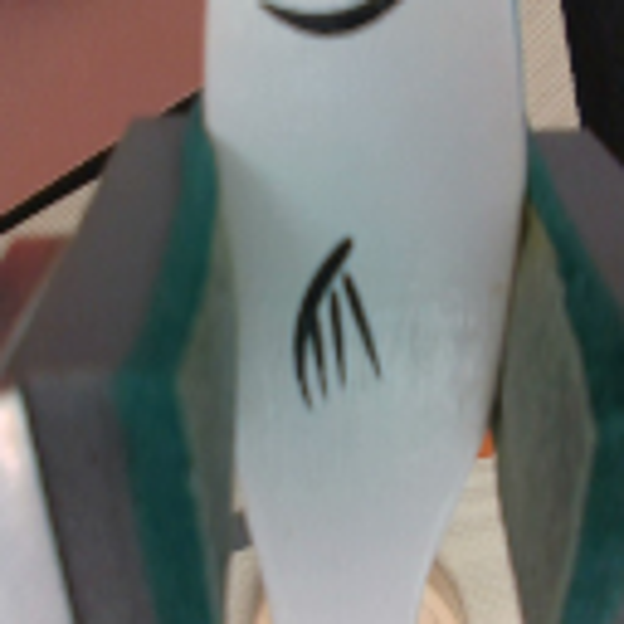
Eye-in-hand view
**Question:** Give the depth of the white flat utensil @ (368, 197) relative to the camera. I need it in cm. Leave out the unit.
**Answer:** 7.3

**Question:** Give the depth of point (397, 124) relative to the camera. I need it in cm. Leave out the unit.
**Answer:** 7.1

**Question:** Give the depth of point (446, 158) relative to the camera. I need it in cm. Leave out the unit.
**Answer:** 7.2

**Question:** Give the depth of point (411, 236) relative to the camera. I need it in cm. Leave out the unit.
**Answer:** 7.4

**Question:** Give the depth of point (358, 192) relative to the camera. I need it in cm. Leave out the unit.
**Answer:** 7.3

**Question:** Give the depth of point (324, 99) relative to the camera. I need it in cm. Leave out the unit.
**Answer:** 7.1

